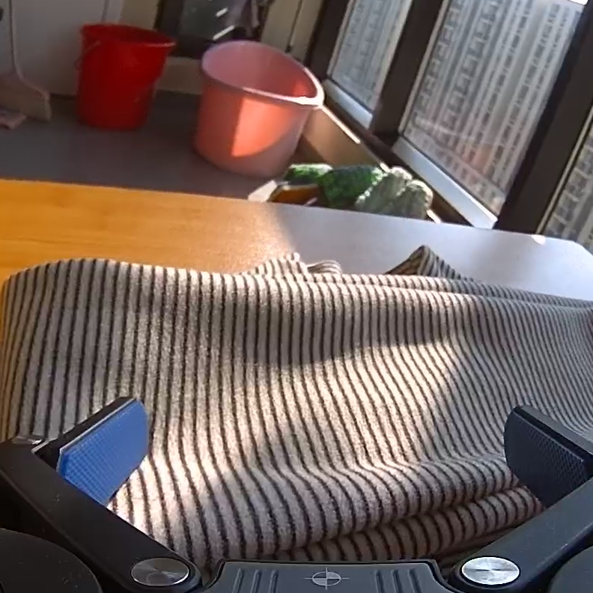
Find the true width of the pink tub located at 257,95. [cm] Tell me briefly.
That'd be about 36 centimeters.
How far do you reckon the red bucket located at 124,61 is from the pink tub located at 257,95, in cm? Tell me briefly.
Looks like 49 centimeters.
